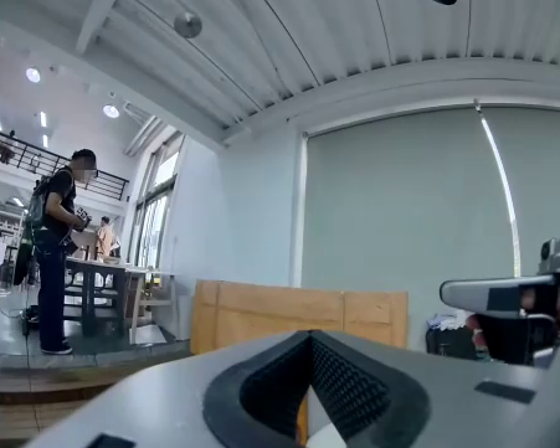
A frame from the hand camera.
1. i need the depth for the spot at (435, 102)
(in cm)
115.3 cm
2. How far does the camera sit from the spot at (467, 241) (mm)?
910 mm
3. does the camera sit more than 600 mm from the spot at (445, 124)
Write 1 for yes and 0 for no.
1
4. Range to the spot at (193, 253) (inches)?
89.0 in
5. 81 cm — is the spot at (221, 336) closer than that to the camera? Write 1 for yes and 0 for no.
0
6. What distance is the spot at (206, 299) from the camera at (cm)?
179.2 cm
